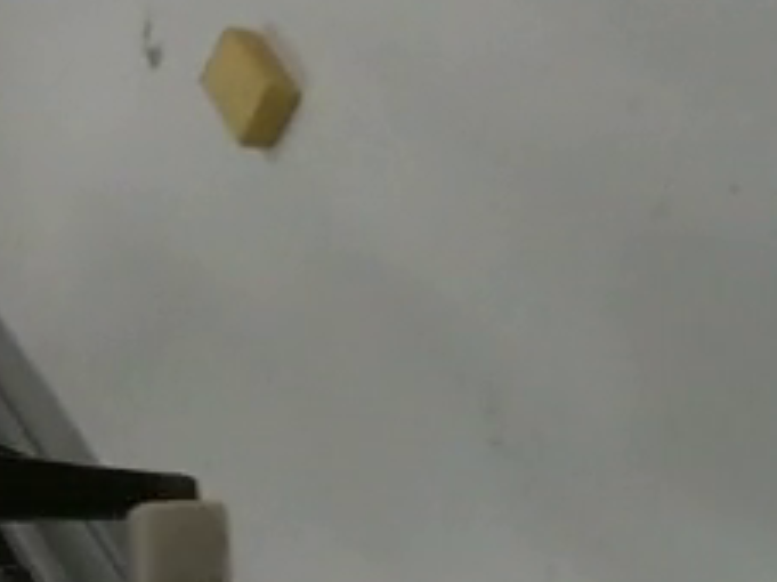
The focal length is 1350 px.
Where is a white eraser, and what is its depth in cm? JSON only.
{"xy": [179, 535], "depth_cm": 17.9}
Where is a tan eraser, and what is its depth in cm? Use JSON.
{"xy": [248, 80], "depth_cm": 40.1}
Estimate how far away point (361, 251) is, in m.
0.378
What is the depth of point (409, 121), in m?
0.364
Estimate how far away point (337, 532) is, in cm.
38.4
